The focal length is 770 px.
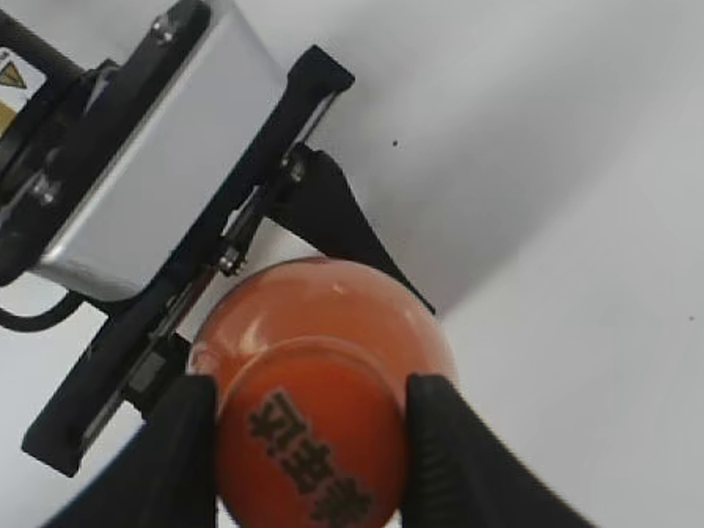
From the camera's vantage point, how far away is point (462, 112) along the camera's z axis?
34.0cm

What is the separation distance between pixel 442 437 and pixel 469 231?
249 mm

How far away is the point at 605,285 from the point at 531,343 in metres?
0.040

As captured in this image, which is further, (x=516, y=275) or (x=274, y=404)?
(x=516, y=275)

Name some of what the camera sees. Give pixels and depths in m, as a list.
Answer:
- cap (310,456): 0.109 m

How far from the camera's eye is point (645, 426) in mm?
338

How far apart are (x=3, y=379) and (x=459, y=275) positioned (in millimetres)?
210

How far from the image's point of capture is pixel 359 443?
0.110 m

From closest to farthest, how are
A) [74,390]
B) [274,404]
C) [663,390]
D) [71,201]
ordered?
[274,404]
[71,201]
[74,390]
[663,390]

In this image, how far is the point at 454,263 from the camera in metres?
0.340

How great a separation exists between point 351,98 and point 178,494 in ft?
0.900

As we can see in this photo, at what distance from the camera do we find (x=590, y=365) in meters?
0.338

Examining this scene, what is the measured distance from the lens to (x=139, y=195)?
15.9cm

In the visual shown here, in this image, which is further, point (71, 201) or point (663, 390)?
point (663, 390)

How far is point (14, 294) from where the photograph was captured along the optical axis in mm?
343

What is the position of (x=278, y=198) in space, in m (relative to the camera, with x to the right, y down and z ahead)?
(-0.023, -0.021, 0.247)

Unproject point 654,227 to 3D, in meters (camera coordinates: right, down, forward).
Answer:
(0.129, -0.016, 0.338)

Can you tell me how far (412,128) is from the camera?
341mm
